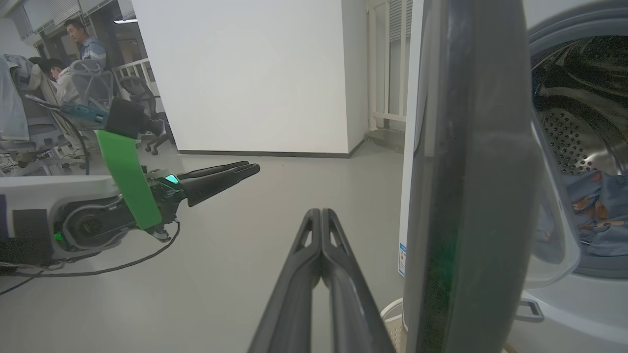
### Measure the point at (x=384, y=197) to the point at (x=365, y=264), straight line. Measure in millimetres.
556 mm

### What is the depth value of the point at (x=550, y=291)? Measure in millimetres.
356 mm

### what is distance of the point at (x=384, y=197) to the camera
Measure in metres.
1.34 m

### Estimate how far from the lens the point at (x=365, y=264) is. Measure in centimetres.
89 cm

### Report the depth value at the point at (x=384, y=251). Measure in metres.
0.94 m

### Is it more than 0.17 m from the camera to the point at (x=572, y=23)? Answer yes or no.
yes

